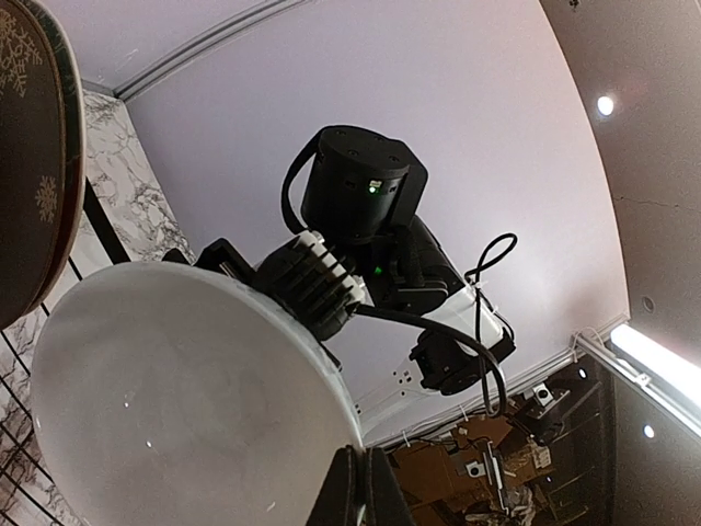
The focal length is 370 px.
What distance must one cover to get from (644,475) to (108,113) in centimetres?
473.9

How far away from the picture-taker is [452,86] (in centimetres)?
68.5

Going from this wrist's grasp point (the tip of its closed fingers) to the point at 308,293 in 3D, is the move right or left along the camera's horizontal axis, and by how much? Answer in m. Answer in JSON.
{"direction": "left", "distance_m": 0.018}

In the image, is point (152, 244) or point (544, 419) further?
point (544, 419)

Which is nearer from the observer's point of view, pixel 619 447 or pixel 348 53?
pixel 348 53

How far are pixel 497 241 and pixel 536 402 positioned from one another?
47.5 cm

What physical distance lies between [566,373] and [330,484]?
3.292ft

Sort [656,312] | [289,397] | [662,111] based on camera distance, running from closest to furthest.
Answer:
[289,397]
[662,111]
[656,312]

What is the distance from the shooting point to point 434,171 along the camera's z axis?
724mm

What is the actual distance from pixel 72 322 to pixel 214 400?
0.197 feet

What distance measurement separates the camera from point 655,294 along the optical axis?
181.8 cm

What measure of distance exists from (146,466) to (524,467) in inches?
138.77

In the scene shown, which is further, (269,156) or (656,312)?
(656,312)

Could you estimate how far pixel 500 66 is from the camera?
0.679 metres

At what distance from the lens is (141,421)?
0.398 feet

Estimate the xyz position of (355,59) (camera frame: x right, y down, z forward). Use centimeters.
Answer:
(-0.3, -42.2, 66.0)

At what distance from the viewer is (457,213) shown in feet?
2.455

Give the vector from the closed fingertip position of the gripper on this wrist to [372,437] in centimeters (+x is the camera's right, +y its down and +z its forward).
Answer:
(3.9, 37.0, 78.3)

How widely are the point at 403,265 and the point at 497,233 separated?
0.568 meters

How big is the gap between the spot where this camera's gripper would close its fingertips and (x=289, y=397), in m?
0.040

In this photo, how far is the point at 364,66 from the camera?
66.4cm

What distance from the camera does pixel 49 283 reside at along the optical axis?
0.530 ft

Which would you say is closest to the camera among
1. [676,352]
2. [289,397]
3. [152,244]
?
[289,397]

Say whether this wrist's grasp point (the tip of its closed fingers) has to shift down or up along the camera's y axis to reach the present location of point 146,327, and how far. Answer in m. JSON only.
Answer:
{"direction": "up", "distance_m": 0.033}

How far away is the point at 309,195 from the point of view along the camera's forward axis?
22.4 centimetres

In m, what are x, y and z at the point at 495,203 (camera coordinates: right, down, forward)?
(0.297, -0.145, 0.749)

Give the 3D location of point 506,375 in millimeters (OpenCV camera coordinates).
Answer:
(375, 262, 855)
